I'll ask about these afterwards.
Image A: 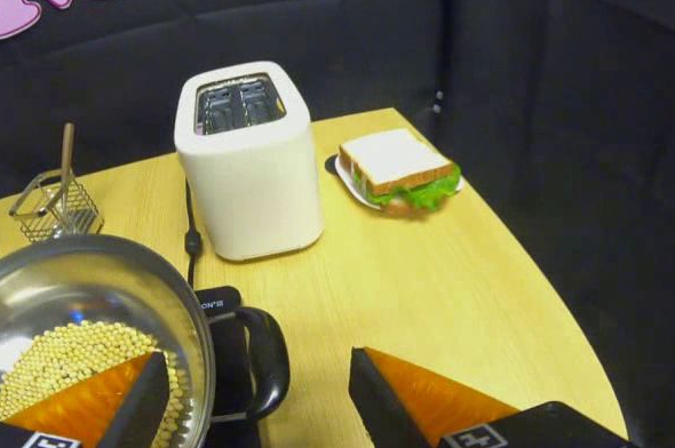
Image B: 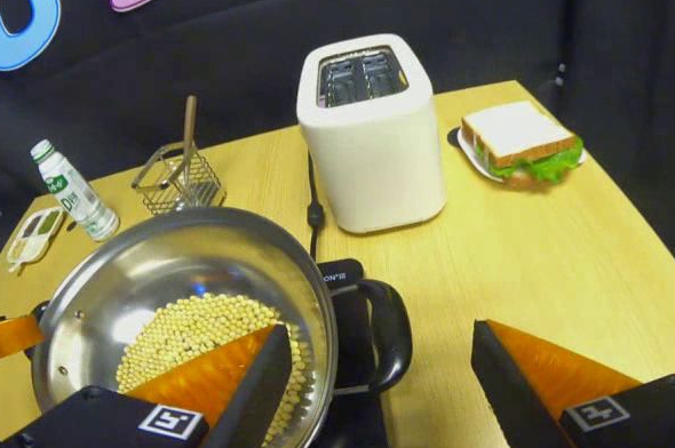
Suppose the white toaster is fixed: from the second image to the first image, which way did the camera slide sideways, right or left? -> right
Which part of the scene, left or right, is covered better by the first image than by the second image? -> right
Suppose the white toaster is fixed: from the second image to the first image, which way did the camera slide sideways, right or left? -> right
